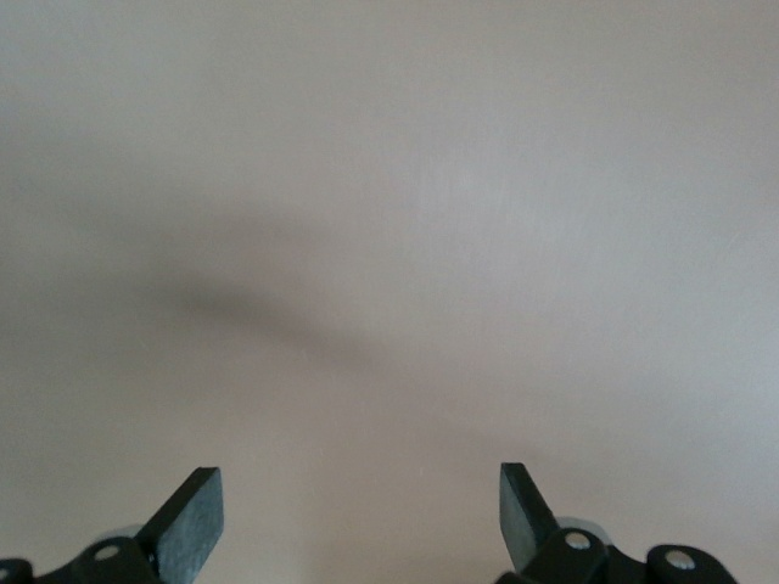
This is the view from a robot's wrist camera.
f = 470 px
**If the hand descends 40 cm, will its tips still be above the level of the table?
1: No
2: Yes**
1

